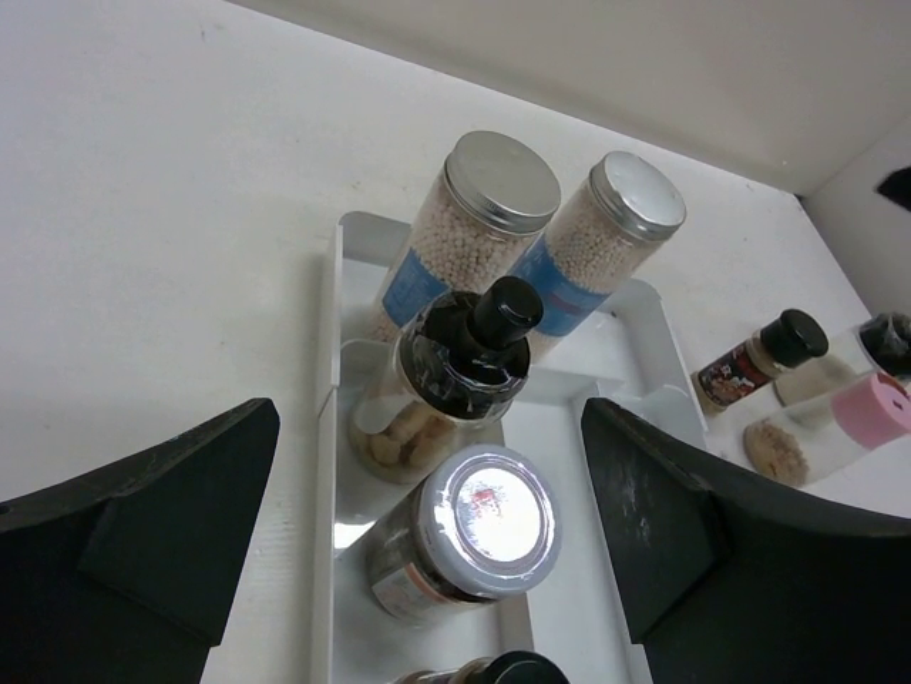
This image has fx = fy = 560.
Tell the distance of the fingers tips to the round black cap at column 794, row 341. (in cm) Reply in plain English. The gap from the gripper tips to the round black cap at column 794, row 341 is around 34.7 centimetres.
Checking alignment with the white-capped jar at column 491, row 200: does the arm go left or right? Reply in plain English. To reach the white-capped jar at column 491, row 200, the hand has to go right.
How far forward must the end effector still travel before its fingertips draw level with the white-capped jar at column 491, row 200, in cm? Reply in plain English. The fingertips would draw level with the white-capped jar at column 491, row 200 after a forward move of 12.7 centimetres.
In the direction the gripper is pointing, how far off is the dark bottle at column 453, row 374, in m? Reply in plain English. Depth-wise, along the approach, the dark bottle at column 453, row 374 lies in front of the fingers by 0.059 metres.
